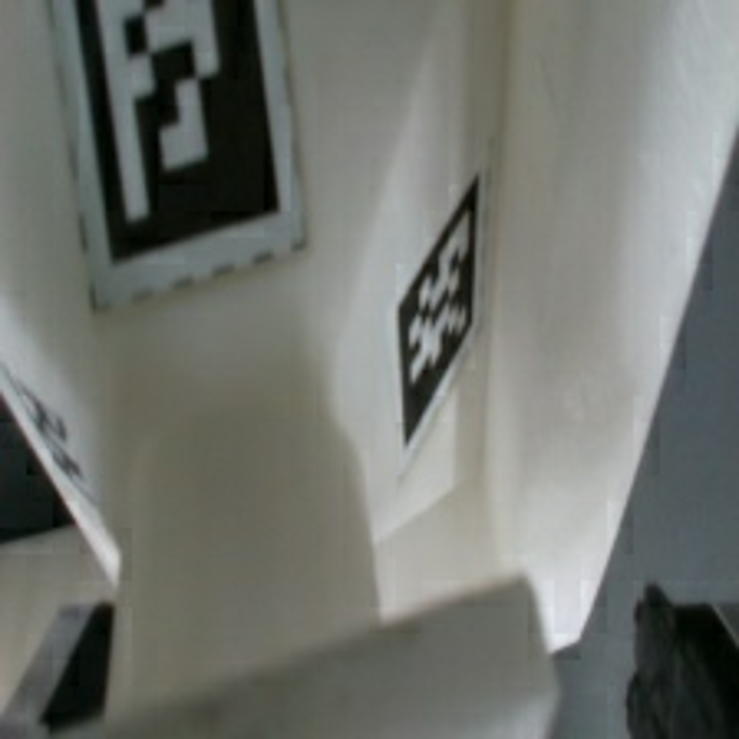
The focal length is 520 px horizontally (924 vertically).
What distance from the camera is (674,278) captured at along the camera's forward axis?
0.071m

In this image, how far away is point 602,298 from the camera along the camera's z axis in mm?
72

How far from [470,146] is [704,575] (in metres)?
0.167

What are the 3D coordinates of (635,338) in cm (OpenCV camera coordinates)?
(3.8, -0.2, 7.5)

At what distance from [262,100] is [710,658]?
0.256ft

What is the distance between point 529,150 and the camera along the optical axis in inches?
2.87

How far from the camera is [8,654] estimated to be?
0.363ft

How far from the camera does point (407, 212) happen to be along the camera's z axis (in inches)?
3.12

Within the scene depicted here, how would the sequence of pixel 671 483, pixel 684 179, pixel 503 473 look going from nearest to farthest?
pixel 684 179
pixel 503 473
pixel 671 483

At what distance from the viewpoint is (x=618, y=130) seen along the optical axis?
0.060 meters

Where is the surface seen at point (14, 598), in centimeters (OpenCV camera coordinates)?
(-8.3, 3.0, 12.0)

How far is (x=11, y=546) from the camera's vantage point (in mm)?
130

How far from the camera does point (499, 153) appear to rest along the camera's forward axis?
0.084 meters

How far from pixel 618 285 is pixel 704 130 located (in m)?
0.015

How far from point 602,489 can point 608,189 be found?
4.0cm

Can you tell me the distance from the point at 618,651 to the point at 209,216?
20.6cm

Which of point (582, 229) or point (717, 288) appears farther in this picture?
point (717, 288)

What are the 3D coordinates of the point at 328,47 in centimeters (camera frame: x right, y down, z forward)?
(-0.6, -2.3, 6.7)

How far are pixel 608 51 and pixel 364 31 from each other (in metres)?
0.029

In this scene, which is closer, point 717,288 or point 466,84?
point 466,84

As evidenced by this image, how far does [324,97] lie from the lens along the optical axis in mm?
69

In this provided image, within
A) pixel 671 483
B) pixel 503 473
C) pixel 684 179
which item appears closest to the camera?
pixel 684 179
